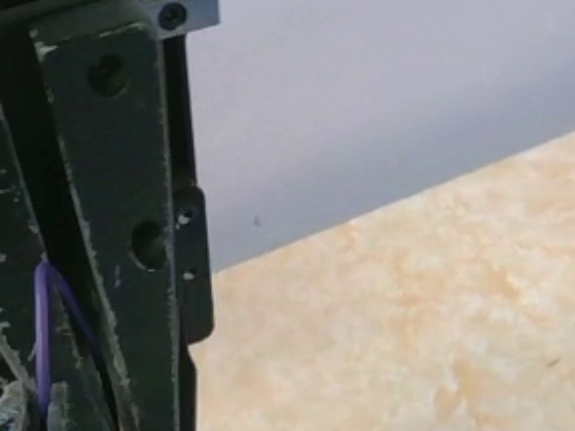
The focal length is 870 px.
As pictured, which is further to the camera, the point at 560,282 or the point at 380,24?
the point at 380,24

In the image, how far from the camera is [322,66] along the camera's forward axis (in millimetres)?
710

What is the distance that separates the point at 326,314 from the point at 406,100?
20.3cm

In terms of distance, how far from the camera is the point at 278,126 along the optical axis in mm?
724

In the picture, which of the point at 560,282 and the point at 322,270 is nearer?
the point at 560,282

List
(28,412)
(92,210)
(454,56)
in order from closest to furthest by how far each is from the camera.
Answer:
(28,412), (92,210), (454,56)

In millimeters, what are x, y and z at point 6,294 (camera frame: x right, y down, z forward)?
(-53, 15, 157)

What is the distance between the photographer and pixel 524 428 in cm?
52.4

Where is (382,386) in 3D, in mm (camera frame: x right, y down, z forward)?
(57, 109, 573)

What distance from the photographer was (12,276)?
0.513 feet

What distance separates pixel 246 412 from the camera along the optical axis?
582mm

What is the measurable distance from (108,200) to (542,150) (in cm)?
62.2

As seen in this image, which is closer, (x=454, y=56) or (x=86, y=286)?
(x=86, y=286)

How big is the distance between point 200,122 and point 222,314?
15.4 cm

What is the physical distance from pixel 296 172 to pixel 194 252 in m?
0.55

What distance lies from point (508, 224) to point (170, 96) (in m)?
0.52

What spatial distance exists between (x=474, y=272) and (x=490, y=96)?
0.620ft

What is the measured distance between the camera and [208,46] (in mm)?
674

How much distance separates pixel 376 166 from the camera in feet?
2.52

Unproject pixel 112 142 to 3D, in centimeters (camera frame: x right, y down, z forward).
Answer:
(-3.2, -1.3, 15.6)

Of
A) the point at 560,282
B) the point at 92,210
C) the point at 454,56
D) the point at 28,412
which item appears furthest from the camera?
the point at 454,56

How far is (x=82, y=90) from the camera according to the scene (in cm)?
15.1

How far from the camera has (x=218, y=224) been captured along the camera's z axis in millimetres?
750
